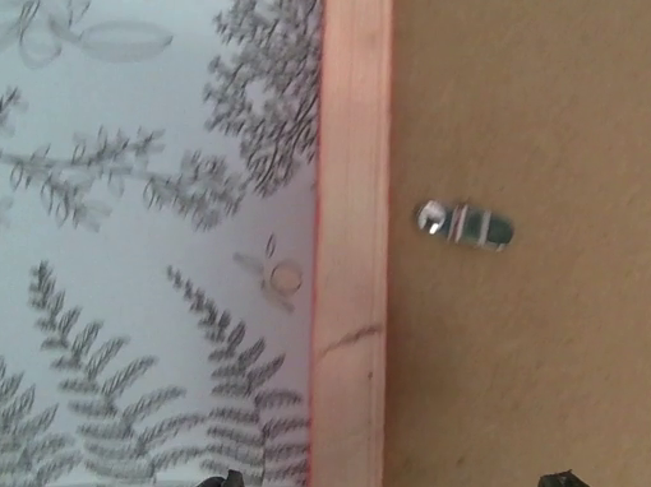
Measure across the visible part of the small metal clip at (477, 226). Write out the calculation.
Physical span ≈ 2.4 cm
Edges: (416, 215), (514, 233)
Apparent span = sqrt((514 - 416)^2 + (233 - 215)^2) = 100 px
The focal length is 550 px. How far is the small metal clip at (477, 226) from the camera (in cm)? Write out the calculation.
Distance from the camera = focal length * physical span / apparent span = 550 * 2.4 / 100 = 13.2 cm
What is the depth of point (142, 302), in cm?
12.9
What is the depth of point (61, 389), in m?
0.126
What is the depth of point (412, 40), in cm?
13.5
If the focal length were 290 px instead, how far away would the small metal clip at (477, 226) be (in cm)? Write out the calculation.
Distance from the camera = focal length * physical span / apparent span = 290 * 2.4 / 100 = 7.0 cm
